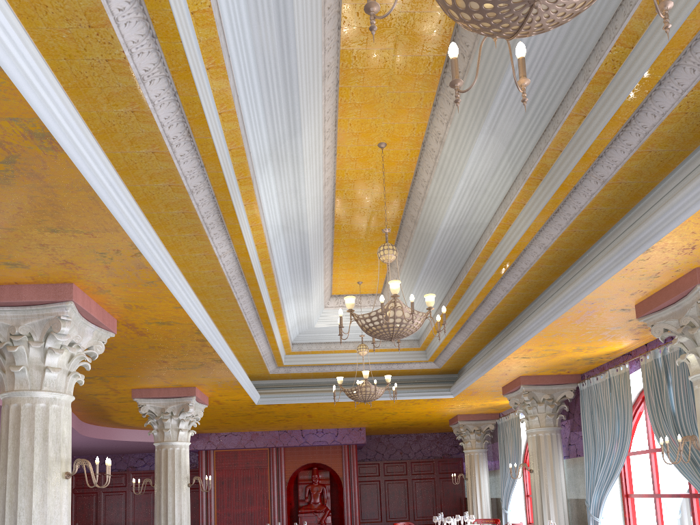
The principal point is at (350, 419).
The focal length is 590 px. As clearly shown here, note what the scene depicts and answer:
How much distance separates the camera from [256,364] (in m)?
10.7

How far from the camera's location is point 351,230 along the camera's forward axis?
7982mm

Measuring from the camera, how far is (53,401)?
17.0ft

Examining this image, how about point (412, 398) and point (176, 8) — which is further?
point (412, 398)

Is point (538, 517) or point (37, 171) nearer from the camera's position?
point (37, 171)

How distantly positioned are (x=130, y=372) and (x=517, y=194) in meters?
5.72

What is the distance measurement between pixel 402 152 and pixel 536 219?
1648 millimetres

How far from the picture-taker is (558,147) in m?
4.77

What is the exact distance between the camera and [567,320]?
6.72 meters

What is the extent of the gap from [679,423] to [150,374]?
23.5 ft

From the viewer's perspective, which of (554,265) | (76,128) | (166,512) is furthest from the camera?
(166,512)

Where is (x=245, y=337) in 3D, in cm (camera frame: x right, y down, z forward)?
(-158, -125, 888)

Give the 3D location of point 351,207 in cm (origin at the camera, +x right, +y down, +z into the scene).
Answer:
(2, -267, 735)

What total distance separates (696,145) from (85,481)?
18063 mm

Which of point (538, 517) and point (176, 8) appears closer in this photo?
point (176, 8)

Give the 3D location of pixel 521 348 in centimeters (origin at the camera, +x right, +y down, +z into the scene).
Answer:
(235, -97, 801)

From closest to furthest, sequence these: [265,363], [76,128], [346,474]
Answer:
[76,128] < [265,363] < [346,474]

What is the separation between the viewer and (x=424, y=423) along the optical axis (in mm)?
16229

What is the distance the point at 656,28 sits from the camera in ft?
11.4

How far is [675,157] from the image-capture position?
14.6ft

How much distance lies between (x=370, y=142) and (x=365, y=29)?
1.48 m

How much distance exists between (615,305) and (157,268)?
4.65 m

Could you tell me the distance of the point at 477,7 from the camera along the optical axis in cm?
191
